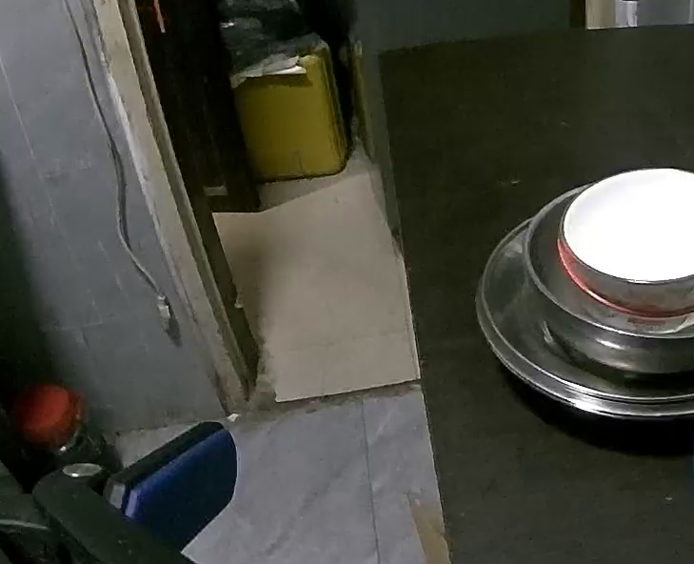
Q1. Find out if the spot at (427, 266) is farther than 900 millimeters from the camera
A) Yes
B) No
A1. B

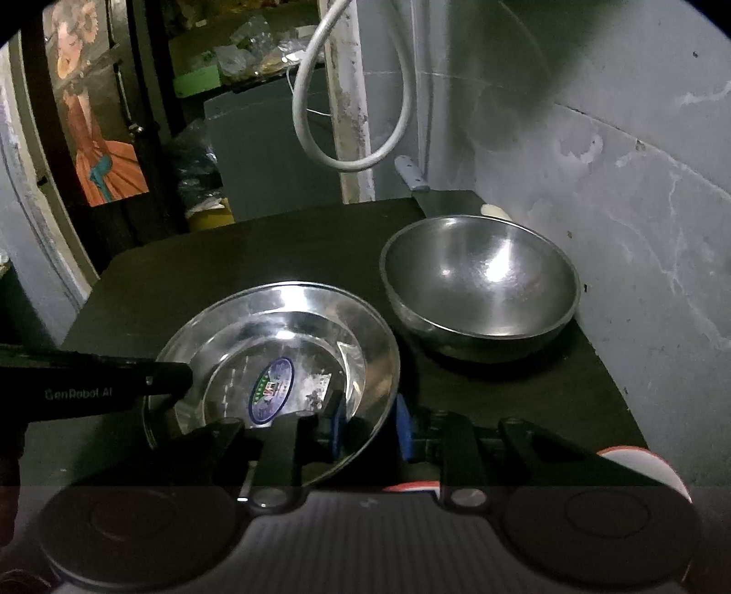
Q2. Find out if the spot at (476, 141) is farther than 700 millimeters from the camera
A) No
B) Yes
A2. A

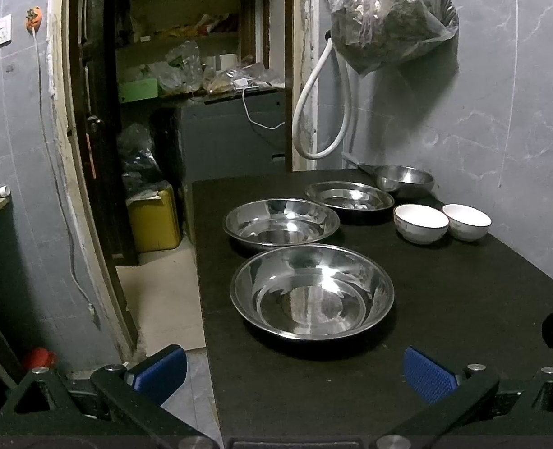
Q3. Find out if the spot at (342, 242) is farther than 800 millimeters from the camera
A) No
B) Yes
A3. A

